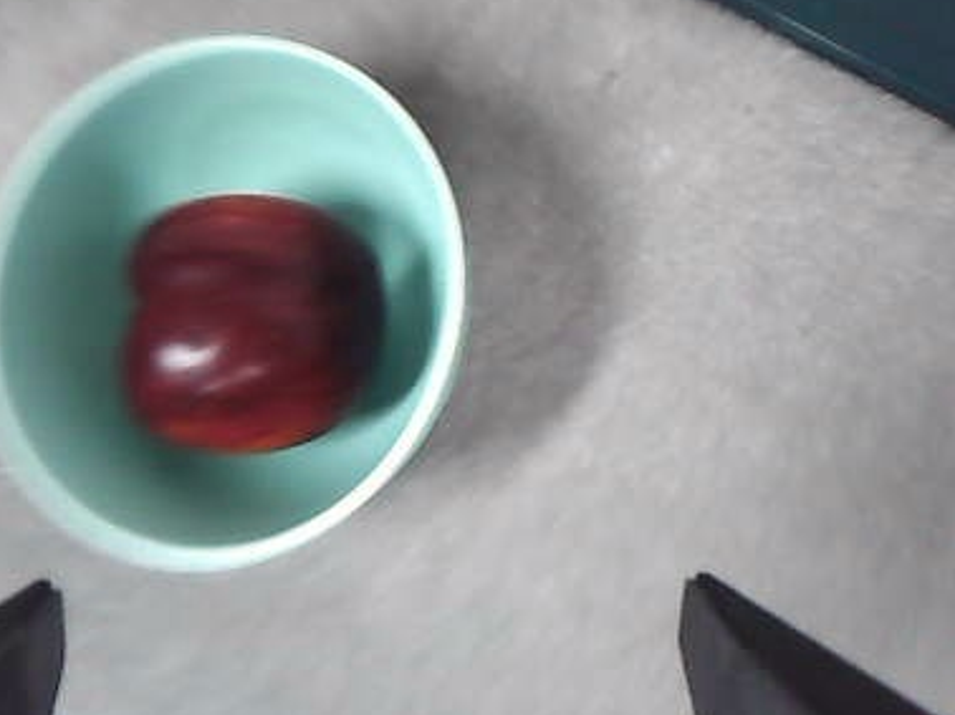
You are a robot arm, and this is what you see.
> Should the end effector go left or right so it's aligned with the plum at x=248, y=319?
Should be left.
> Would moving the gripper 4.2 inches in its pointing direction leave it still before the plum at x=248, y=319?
yes
